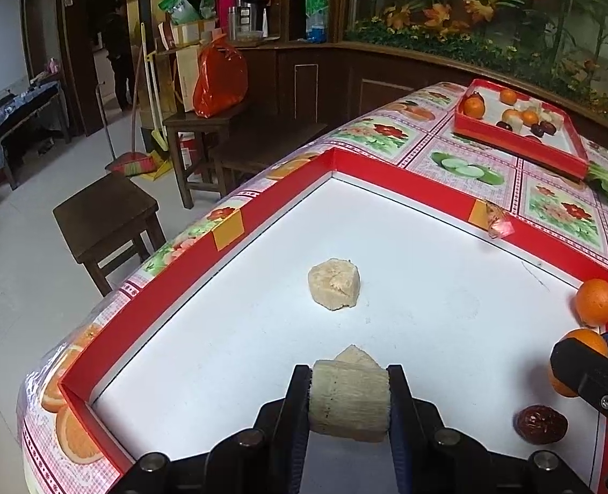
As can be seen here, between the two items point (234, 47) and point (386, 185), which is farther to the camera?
point (234, 47)

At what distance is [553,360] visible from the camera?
0.313ft

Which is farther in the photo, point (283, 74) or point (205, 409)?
point (283, 74)

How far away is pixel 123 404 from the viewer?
0.426 feet

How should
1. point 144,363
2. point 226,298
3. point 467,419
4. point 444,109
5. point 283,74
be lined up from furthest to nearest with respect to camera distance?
point 283,74 → point 444,109 → point 226,298 → point 144,363 → point 467,419

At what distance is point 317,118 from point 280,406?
55.63 inches

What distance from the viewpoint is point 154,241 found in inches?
31.23

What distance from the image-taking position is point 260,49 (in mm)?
1156

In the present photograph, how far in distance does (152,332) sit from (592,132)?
133.0 cm

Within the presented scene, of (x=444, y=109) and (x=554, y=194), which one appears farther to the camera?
(x=444, y=109)

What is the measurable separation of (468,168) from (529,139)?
11.3 cm

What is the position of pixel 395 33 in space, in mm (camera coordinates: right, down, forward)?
(312, -840, 1054)

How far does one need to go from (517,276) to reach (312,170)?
0.538 feet

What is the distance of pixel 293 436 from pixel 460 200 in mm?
200

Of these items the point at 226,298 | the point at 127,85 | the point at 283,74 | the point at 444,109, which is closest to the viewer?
the point at 226,298

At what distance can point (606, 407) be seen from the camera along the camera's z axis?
0.204 feet

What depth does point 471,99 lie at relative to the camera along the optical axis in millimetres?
411

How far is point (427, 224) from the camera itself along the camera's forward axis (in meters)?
0.226

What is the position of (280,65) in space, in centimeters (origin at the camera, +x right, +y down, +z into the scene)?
(-11.4, -73.3, 119.3)

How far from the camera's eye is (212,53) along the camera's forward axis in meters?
1.068

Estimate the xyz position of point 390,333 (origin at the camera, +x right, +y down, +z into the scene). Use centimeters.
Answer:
(4.3, 4.3, 15.8)

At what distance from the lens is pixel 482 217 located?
20.9 cm

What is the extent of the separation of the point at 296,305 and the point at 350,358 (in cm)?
5.9
